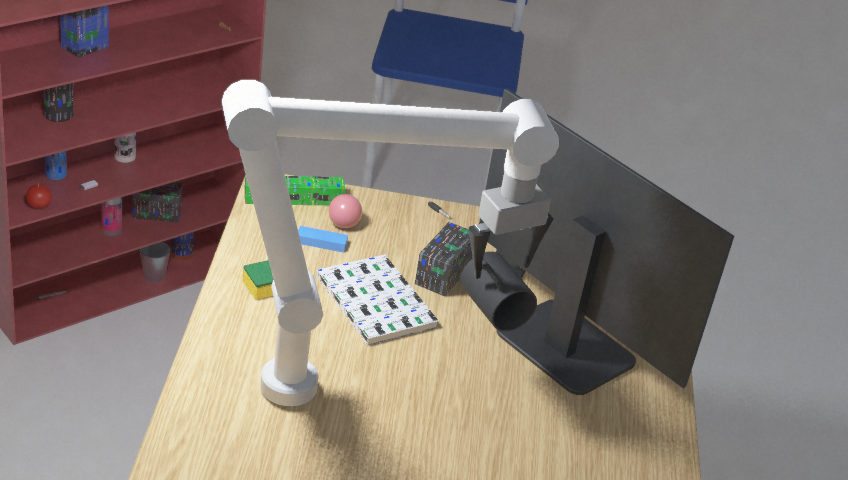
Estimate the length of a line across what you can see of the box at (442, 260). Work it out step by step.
Real size: about 14.0 cm
Endpoints: (425, 288), (463, 228)
Apparent size = sqrt((463 - 425)^2 + (288 - 228)^2) = 71 px
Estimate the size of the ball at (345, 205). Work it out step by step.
Real size: about 6.4 cm
Endpoints: (345, 194), (345, 227)
Apparent size = 227 - 194 = 33 px
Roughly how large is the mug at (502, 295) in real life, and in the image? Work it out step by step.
Real size: about 11.6 cm
Endpoints: (482, 270), (524, 323)
Apparent size = sqrt((524 - 482)^2 + (323 - 270)^2) = 68 px
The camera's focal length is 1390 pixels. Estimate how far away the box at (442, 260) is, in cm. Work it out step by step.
Distance = focal length * real size / apparent size = 1390 * 14.0 / 71 = 274.1 cm
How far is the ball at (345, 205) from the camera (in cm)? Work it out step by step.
Distance = focal length * real size / apparent size = 1390 * 6.4 / 33 = 269.6 cm
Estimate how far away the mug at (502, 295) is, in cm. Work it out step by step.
Distance = focal length * real size / apparent size = 1390 * 11.6 / 68 = 237.1 cm
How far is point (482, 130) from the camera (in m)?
2.07
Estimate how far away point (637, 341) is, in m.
2.37
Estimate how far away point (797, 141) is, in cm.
501.4
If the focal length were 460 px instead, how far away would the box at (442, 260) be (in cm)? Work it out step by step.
Distance = focal length * real size / apparent size = 460 * 14.0 / 71 = 90.7 cm
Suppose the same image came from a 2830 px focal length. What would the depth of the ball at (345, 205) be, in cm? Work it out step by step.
Distance = focal length * real size / apparent size = 2830 * 6.4 / 33 = 548.8 cm
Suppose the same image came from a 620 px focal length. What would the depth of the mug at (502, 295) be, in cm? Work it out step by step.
Distance = focal length * real size / apparent size = 620 * 11.6 / 68 = 105.8 cm
